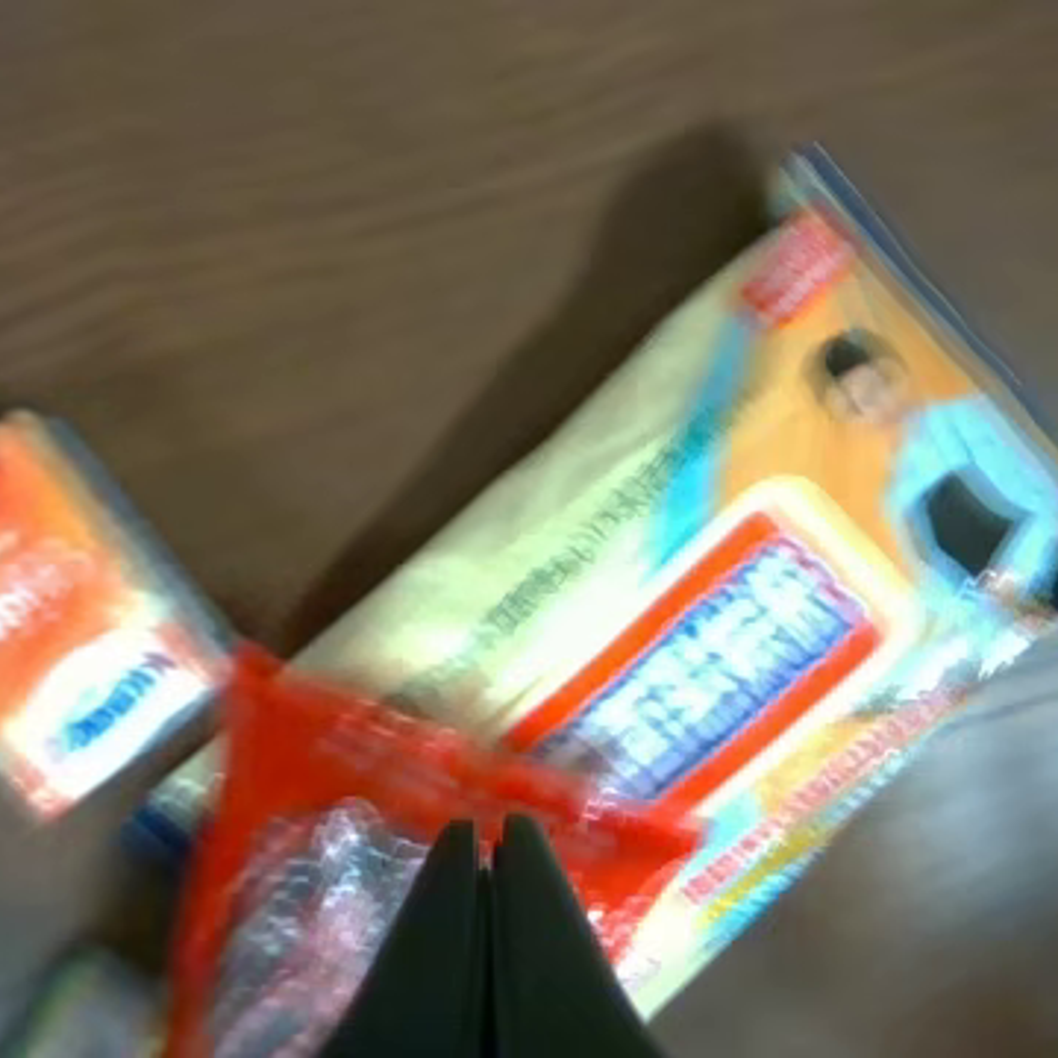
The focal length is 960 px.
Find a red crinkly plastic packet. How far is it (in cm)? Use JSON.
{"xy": [351, 777], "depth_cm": 21.4}
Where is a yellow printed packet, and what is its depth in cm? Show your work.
Position in the image: (800, 530)
Endpoints: (570, 419), (907, 755)
Apparent size = √((907 - 570)² + (755 - 419)²) = 476 px
Actual size ≈ 11.4 cm
Distance from the camera = focal length × actual size / apparent size = 960 × 11.4 / 476 = 23.0 cm
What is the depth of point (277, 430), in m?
0.237
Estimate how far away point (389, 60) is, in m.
0.234
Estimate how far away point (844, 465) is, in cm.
21.7
